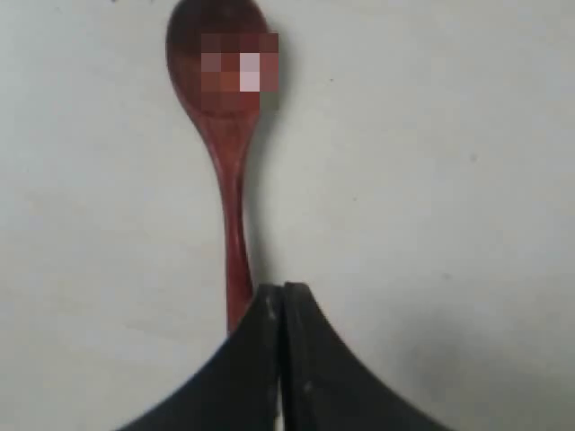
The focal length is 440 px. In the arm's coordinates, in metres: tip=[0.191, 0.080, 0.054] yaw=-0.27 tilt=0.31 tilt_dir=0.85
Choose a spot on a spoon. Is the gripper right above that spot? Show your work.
Spoon: at (216, 36)
Where the gripper would land: (259, 260)
Offset right in the image ≈ -0.019 m
Offset up in the image ≈ 0.087 m
Image right, in the arm's axes = (cos(yaw), sin(yaw)) = (cos(-0.27), sin(-0.27)) = (0.964, -0.267)
Image up, in the arm's axes = (-sin(yaw), cos(yaw)) = (0.267, 0.964)
Move = offset right · image right + offset up · image up = -0.019 · (0.964, -0.267) + 0.087 · (0.267, 0.964) = (0.005, 0.089) m
Goal = tip + move = (0.191, 0.080) + (0.005, 0.089) = (0.196, 0.169) m
Length of the move = √(0.005² + 0.089²) = 0.089 m
Lined up (within 0.02 m)? 0.089 ≥ 0.02, so no
